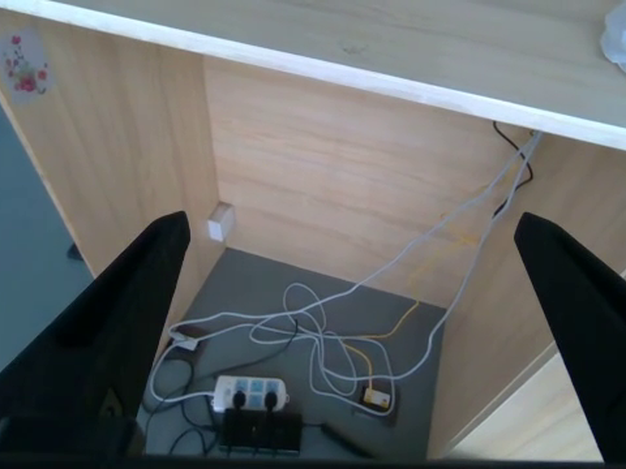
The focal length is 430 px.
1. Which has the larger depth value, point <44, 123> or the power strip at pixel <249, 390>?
The power strip at pixel <249, 390>.
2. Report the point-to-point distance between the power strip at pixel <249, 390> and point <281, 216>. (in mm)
450 mm.
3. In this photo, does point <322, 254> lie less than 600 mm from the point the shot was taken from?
No.
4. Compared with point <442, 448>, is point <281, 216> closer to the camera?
No.
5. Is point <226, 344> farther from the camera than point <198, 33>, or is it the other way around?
Point <226, 344>.
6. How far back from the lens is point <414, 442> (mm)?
1017 mm.
